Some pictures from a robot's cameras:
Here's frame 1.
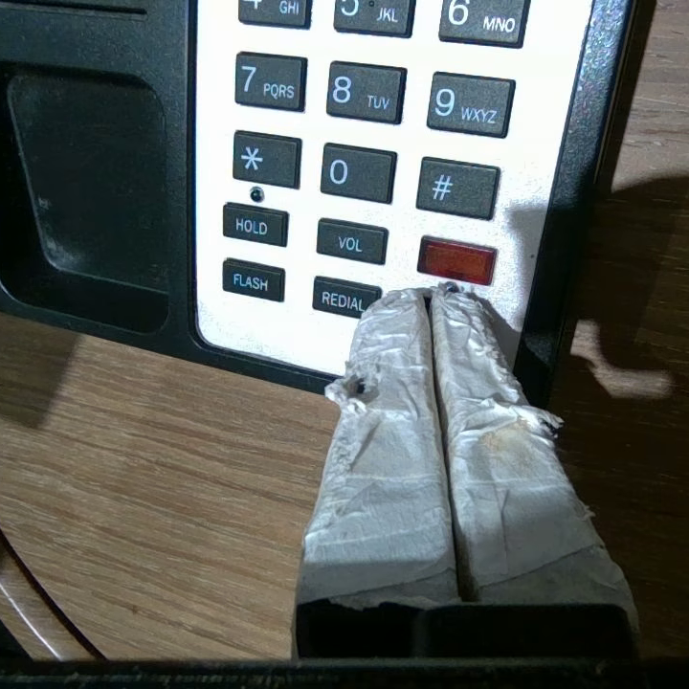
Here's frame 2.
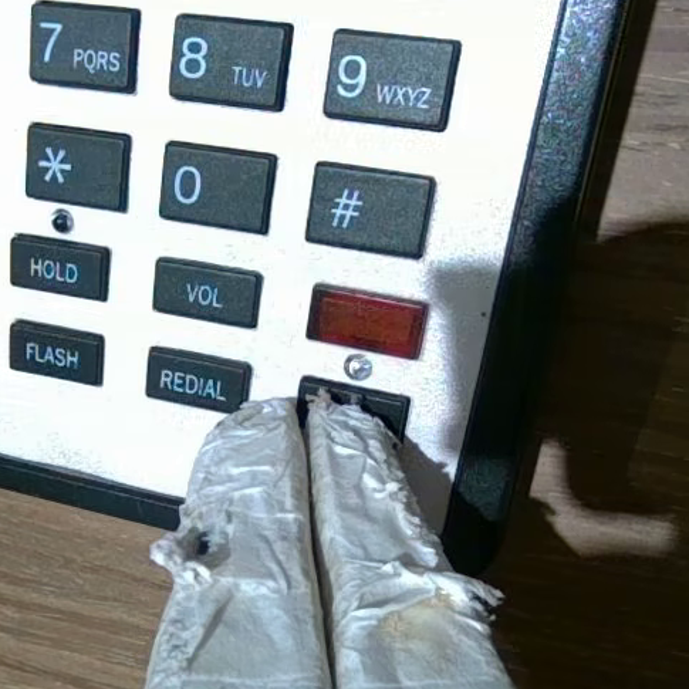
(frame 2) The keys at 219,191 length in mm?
About 14 mm
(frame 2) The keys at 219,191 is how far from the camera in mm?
About 113 mm
